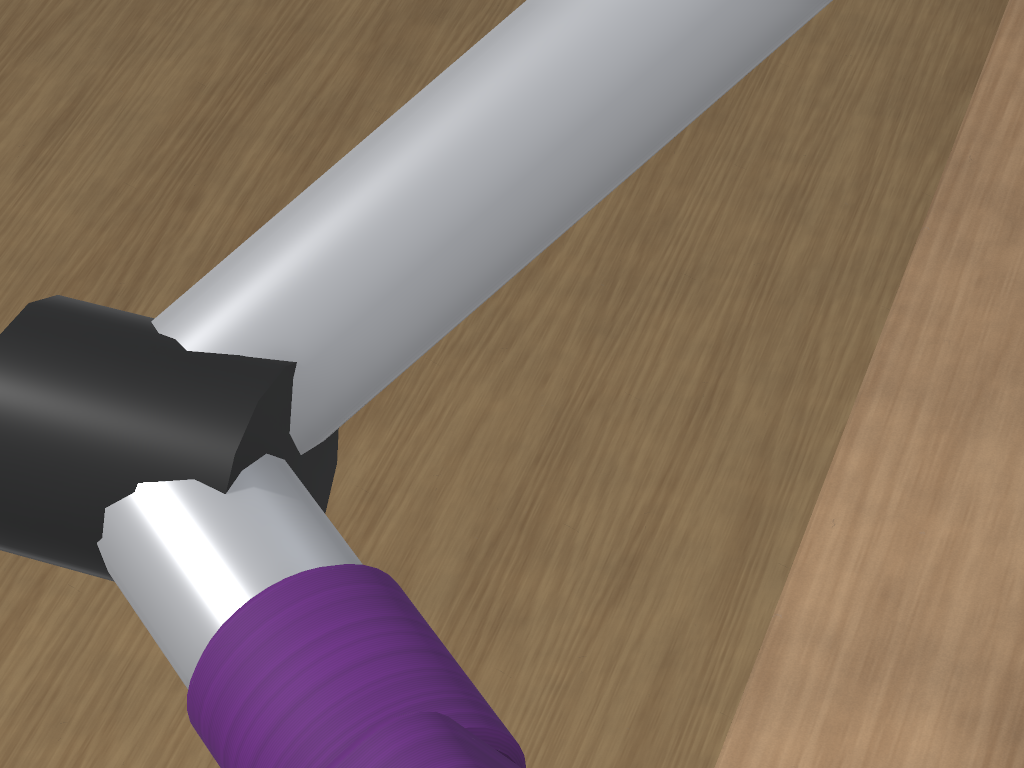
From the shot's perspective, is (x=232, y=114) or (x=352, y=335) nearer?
(x=352, y=335)

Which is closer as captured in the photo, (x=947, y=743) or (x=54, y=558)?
(x=54, y=558)

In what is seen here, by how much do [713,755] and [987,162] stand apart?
0.940 metres

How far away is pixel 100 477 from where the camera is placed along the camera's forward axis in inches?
30.85

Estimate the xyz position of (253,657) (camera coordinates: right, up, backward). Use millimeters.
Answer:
(-57, -60, -742)

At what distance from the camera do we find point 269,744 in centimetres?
73.3

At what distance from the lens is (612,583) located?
8.188 feet

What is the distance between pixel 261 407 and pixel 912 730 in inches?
18.93

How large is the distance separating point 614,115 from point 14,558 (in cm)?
178.9

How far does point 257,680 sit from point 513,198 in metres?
0.138

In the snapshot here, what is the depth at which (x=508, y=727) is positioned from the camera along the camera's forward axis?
2.378 meters

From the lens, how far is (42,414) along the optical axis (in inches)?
31.08

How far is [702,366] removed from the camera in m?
2.700

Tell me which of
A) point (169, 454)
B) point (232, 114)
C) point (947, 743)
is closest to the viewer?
point (169, 454)

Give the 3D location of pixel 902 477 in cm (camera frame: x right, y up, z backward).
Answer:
(15.2, -3.6, -131.3)

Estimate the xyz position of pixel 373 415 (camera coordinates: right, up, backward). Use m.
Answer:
(-0.109, -0.025, -2.662)

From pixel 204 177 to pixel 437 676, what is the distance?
2.223 m

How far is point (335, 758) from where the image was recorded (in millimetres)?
701

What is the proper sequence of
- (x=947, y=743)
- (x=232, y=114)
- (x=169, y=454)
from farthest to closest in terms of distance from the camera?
(x=232, y=114), (x=947, y=743), (x=169, y=454)

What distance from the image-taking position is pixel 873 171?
9.546 ft

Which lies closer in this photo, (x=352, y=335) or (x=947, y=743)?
(x=352, y=335)

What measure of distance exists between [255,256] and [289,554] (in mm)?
81

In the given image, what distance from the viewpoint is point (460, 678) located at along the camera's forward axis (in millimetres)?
744
